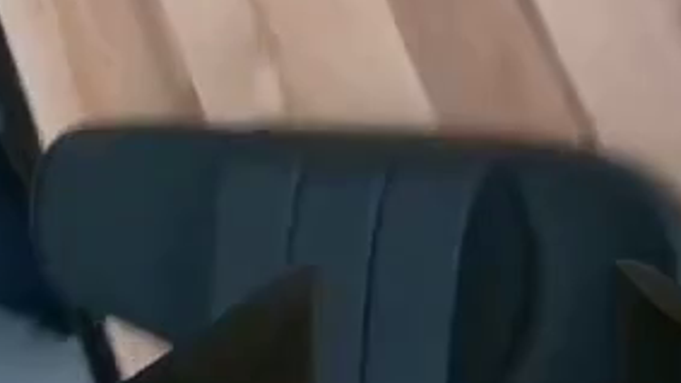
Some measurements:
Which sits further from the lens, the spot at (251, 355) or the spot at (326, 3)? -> the spot at (326, 3)
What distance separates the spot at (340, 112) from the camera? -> 10.3 in
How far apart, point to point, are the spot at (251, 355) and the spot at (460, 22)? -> 6.9 in
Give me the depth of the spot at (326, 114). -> 10.4 in
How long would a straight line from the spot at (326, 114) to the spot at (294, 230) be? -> 2.5 in
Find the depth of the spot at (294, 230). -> 8.4 in
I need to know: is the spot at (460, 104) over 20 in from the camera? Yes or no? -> no
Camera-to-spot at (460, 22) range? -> 9.1 in
